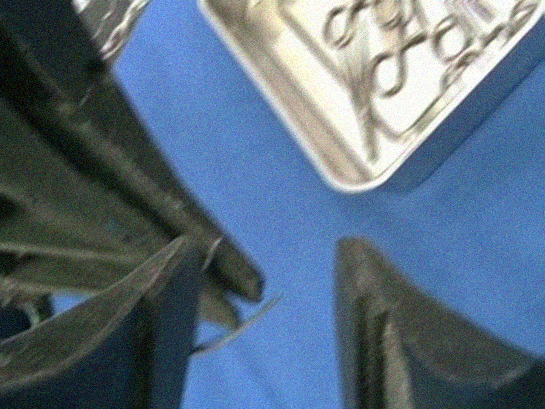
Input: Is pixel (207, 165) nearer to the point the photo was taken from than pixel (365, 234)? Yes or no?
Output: No.
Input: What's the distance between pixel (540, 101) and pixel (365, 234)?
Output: 13 centimeters.
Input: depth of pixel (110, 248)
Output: 17 centimeters.
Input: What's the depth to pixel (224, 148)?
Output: 47 centimeters.
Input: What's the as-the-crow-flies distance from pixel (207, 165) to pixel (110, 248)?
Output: 30 centimeters.
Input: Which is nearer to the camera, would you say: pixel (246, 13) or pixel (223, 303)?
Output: Pixel (223, 303).
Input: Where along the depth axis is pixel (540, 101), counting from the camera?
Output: 31 centimeters.
